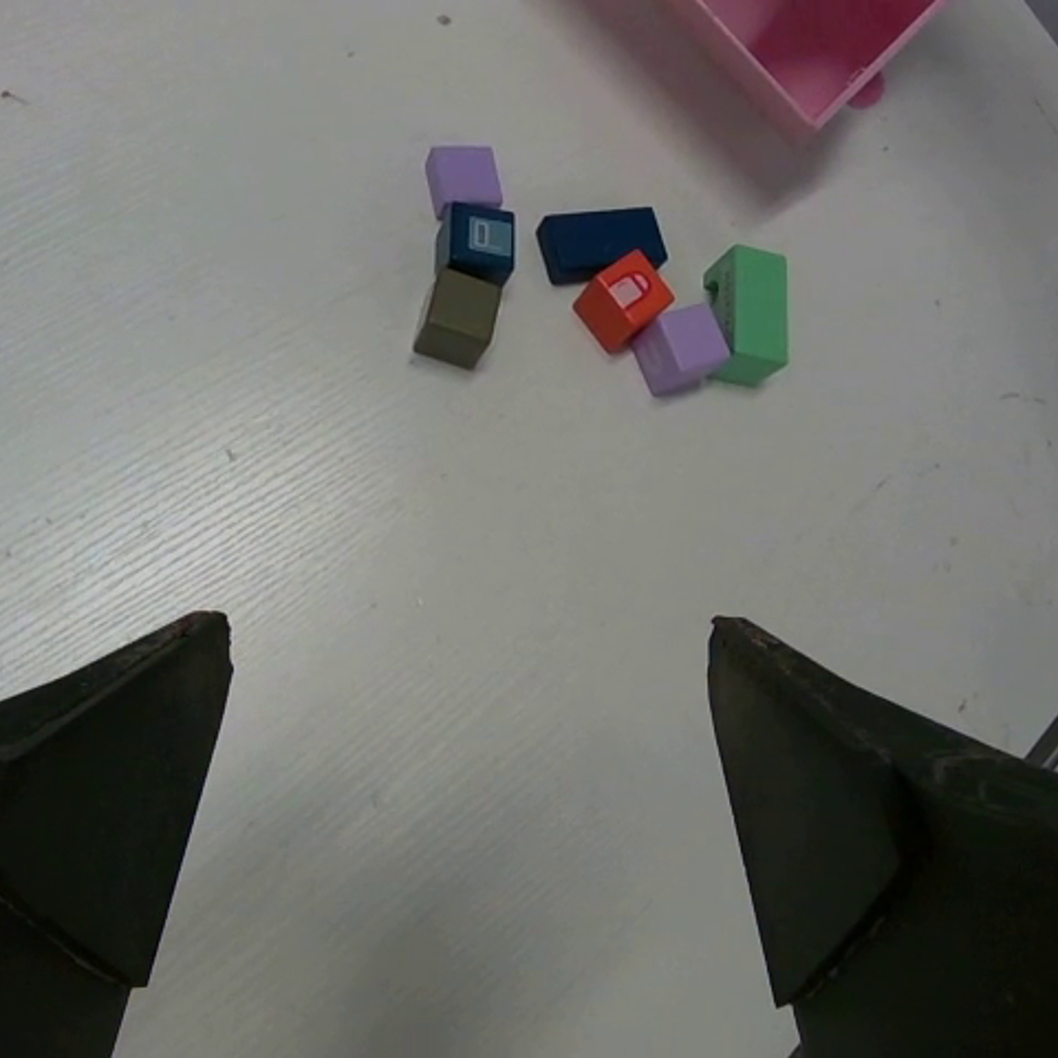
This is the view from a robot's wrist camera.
[request] Is the purple block @ (679, 347)'s width under 6 centimetres? Yes or no?
[reply] yes
[request] Tell me the distance from the viewpoint to the green block @ (743, 285). Roughly is fine. Say it as you would aloud.
[reply] forty-two centimetres
[request] Depth reading at the blue labelled block @ (583, 243)? Roughly is fine. Say it as you would aloud.
[reply] forty-one centimetres
[request] Would you say the pink tray or the purple block @ (679, 347) is farther from the camera?
[reply] the pink tray
